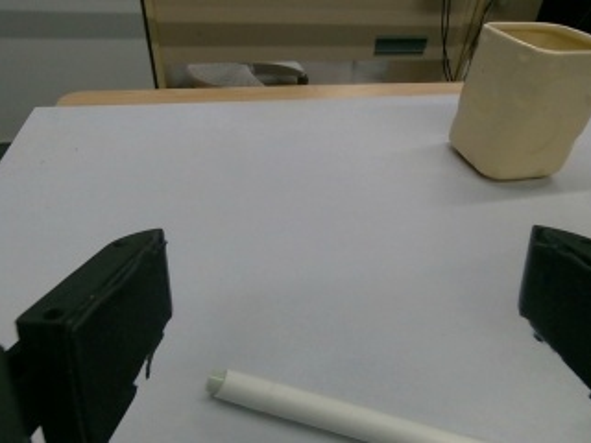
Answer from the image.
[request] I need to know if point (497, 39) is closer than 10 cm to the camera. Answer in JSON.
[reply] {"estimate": false}
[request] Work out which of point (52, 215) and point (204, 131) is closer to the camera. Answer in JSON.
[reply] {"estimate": "point (52, 215)"}
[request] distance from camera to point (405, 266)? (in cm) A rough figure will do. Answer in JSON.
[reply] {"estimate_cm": 25}
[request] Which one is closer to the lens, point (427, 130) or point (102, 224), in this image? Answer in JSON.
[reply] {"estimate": "point (102, 224)"}
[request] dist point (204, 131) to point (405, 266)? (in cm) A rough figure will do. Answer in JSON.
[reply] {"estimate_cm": 23}
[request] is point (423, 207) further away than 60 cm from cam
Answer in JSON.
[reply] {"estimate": false}
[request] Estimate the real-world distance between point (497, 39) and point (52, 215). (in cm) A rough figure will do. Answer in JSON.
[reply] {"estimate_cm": 34}
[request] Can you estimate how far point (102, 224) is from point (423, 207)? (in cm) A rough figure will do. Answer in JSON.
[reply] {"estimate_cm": 23}
